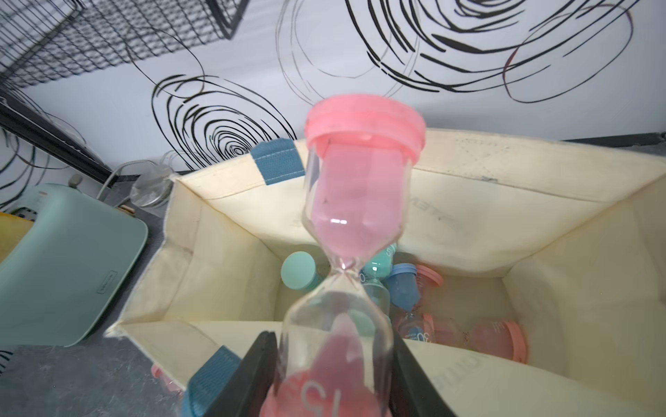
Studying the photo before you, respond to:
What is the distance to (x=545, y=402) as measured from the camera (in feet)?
0.436

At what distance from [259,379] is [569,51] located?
0.455 meters

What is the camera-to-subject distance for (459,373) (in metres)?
0.166

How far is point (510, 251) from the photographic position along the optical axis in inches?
8.96

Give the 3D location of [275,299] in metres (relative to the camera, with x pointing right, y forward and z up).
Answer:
(-0.079, 0.361, -0.132)

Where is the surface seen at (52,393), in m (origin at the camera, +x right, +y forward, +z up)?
(-0.464, 0.394, -0.294)

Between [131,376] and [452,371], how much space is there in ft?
1.563

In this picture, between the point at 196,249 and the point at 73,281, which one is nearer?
the point at 196,249

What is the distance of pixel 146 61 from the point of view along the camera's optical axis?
390 mm

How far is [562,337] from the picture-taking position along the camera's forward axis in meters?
0.205

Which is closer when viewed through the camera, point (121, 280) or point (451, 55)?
point (451, 55)

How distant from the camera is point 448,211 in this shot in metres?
0.206

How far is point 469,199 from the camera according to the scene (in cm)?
18.6

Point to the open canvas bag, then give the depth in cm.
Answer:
(540, 169), 14.8 cm

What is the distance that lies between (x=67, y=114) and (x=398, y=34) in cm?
71.1

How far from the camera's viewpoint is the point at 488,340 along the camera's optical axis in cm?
26.4

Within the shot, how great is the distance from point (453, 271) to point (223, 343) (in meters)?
0.276

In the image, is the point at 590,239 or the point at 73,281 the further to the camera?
the point at 73,281
